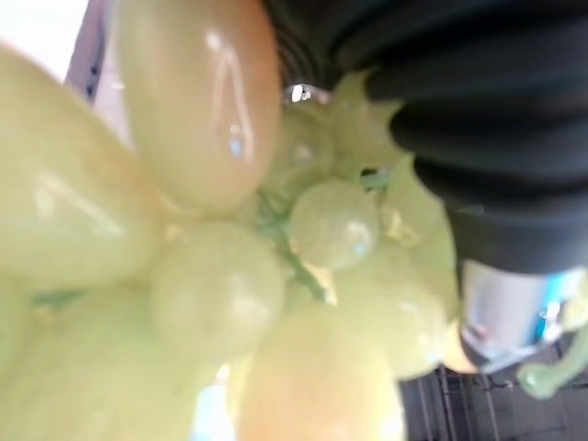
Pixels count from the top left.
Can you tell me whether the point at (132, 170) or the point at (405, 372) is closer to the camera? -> the point at (132, 170)
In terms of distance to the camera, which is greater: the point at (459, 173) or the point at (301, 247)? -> the point at (301, 247)
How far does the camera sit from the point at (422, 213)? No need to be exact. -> 0.07 meters
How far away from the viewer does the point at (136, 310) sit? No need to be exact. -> 0.05 meters
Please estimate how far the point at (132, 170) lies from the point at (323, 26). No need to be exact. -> 0.05 meters
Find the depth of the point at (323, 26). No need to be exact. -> 0.06 meters
